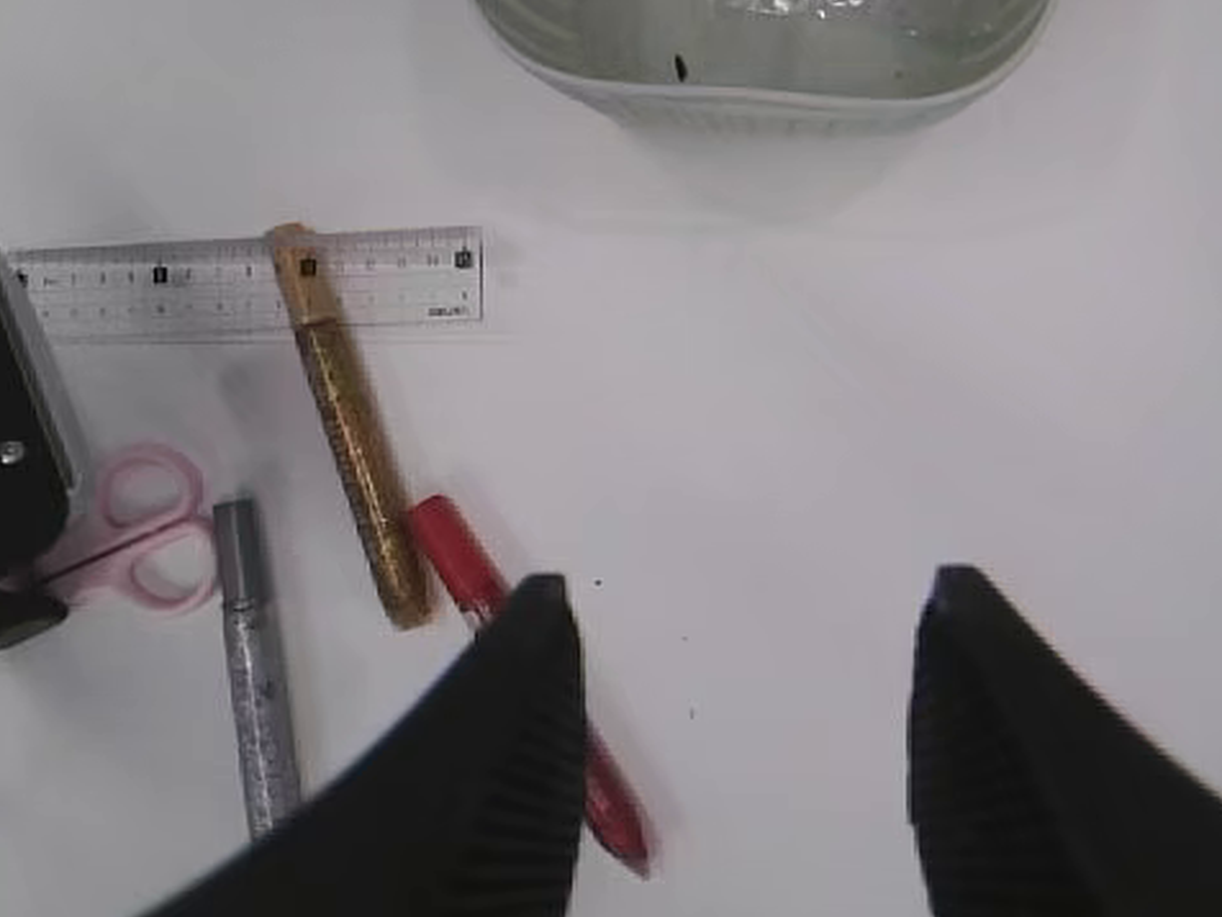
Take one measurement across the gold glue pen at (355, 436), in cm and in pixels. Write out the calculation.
Actual size ≈ 13.0 cm
Edges: (287, 227), (418, 625)
Apparent size = √((418 − 287)² + (625 − 227)²) = 419 px
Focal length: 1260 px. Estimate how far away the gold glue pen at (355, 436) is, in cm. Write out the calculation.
Distance = focal length × actual size ÷ apparent size = 1260 × 13.0 ÷ 419 = 39.1 cm
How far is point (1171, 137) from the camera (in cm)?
39.0
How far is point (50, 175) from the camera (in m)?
0.411
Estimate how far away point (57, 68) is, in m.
0.413
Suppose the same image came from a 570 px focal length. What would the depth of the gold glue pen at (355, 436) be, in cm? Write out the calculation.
Distance = focal length × actual size ÷ apparent size = 570 × 13.0 ÷ 419 = 17.7 cm
